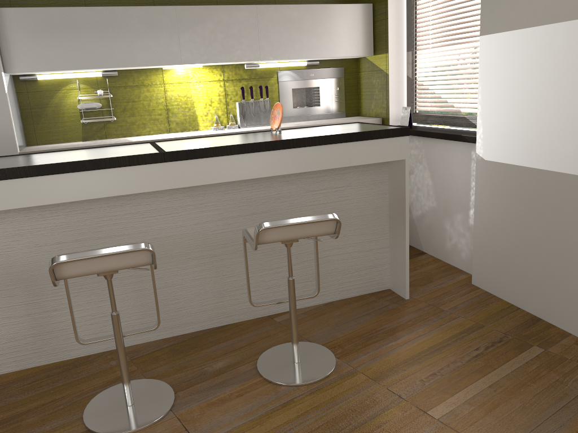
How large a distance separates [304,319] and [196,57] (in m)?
2.23

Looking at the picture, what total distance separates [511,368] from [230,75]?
3.20 metres

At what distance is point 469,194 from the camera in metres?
3.55

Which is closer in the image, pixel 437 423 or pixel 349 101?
pixel 437 423

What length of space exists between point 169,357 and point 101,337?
472mm

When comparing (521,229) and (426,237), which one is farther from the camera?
(426,237)

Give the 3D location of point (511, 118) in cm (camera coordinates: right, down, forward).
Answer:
(131, -58, 294)

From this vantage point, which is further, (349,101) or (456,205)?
(349,101)

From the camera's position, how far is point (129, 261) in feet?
6.70

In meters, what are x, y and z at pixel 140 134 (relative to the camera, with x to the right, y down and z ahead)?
(-1.26, -0.70, 4.24)

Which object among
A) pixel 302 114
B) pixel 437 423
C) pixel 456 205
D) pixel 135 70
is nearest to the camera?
pixel 437 423

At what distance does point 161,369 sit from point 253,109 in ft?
8.11

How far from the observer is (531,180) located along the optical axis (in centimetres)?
287

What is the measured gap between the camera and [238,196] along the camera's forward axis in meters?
2.98

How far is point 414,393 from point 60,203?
2.03m

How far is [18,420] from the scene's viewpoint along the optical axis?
2.32m

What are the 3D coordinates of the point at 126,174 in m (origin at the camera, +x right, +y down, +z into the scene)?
(-0.82, -0.21, 2.54)

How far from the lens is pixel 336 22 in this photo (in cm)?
428

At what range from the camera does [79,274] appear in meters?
2.00

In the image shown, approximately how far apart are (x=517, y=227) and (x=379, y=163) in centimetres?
93

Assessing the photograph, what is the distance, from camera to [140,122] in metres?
4.22

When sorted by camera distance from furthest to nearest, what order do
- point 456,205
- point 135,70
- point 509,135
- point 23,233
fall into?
point 135,70, point 456,205, point 509,135, point 23,233

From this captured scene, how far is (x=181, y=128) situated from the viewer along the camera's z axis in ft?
14.3
